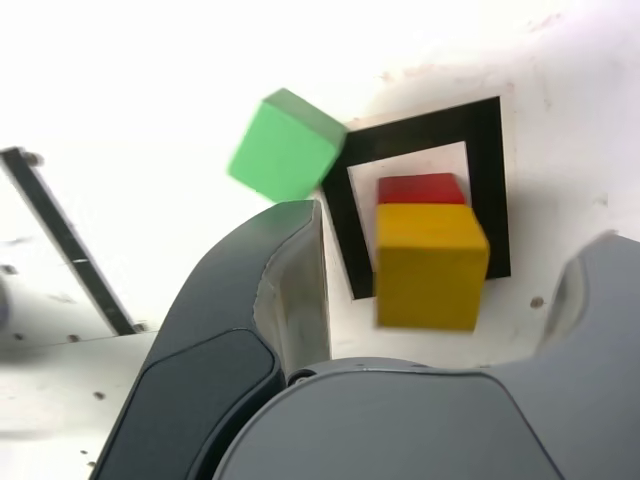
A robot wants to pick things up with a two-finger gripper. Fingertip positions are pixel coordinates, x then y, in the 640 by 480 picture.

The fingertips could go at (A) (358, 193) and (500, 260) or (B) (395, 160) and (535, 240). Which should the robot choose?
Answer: A

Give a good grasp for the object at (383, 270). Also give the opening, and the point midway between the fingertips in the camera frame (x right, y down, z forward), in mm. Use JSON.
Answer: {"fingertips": [[350, 246], [491, 253]], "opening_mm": 63, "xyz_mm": [47, 4, 177]}

